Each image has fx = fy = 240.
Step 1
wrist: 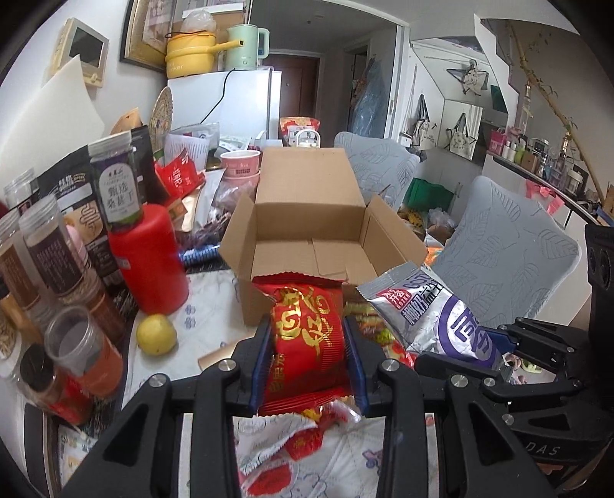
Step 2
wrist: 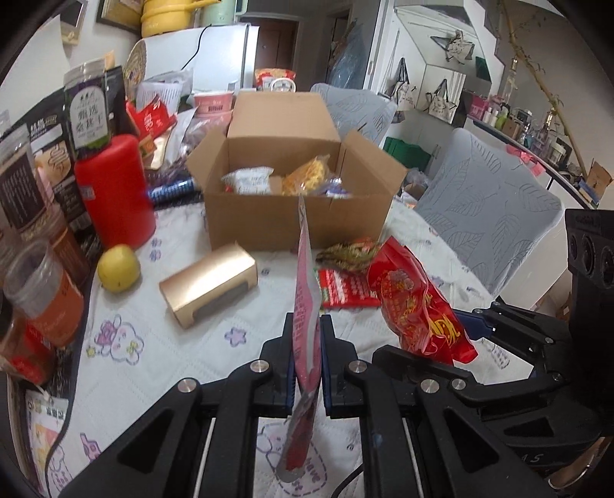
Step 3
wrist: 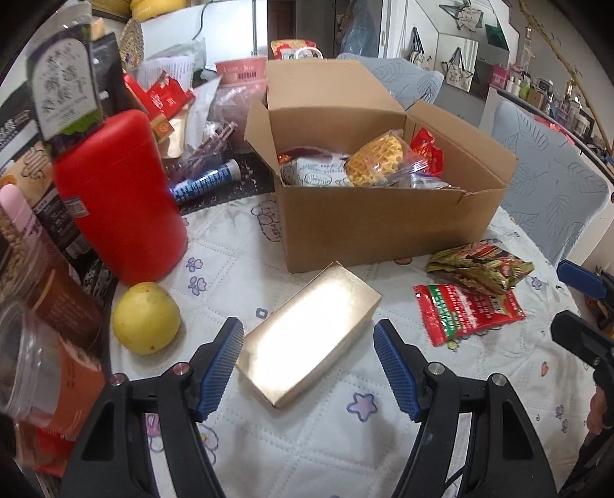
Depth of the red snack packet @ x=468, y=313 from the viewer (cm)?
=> ~17.1 centimetres
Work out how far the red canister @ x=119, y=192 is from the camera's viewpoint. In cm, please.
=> ~12.9 centimetres
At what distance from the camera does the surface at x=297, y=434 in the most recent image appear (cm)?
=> ~12.3 centimetres
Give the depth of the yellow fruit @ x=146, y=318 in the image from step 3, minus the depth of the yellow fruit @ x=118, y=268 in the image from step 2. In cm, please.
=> -7.3 centimetres
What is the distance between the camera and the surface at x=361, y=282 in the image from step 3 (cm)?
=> ~15.8 centimetres
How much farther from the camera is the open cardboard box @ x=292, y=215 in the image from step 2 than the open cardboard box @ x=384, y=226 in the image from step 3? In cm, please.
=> 9.1 centimetres
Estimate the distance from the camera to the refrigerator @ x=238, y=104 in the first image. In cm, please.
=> ~82.3 centimetres
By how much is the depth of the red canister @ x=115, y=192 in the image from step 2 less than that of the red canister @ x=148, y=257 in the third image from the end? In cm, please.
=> 4.6 centimetres
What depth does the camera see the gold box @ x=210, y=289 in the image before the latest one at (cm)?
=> ~21.0 centimetres
